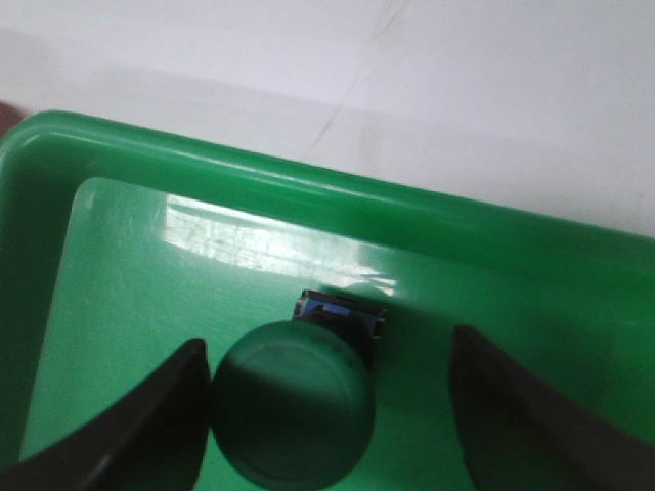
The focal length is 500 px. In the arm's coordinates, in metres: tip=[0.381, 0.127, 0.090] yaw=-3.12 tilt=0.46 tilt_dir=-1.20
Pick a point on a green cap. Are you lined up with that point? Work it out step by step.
Green cap: pixel (294, 404)
Where the gripper would land: (337, 371)
Gap right in the image ≈ -0.008 m
Gap up in the image ≈ -0.005 m
Image right, in the arm's axes = (cos(yaw), sin(yaw)) = (cos(-3.12), sin(-3.12)) = (-1.000, -0.022)
Image up, in the arm's axes = (-sin(yaw), cos(yaw)) = (0.022, -1.000)
Move = gap right × image right + gap up × image up = -0.008 × (-1.000, -0.022) + (-0.005) × (0.022, -1.000) = (0.008, 0.005) m
Target = tip + move = (0.381, 0.127) + (0.008, 0.005) = (0.389, 0.132) m
Distance to move = √(0.008² + 0.005²) = 0.009 m
Lined up (within 0.02 m)? 0.009 < 0.02, so yes
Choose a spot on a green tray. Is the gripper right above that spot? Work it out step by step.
Green tray: pixel (146, 239)
Where the gripper would land: (337, 371)
Gap right in the image ≈ -0.088 m
Gap up in the image ≈ 0.038 m
Image right, in the arm's axes = (cos(yaw), sin(yaw)) = (cos(-3.12), sin(-3.12)) = (-1.000, -0.022)
Image up, in the arm's axes = (-sin(yaw), cos(yaw)) = (0.022, -1.000)
Move = gap right × image right + gap up × image up = -0.088 × (-1.000, -0.022) + 0.038 × (0.022, -1.000) = (0.089, -0.036) m
Target = tip + move = (0.381, 0.127) + (0.089, -0.036) = (0.470, 0.091) m
Distance to move = √(0.089² + (-0.036)²) = 0.096 m
Lined up (within 0.02 m)? 0.096 ≥ 0.02, so no
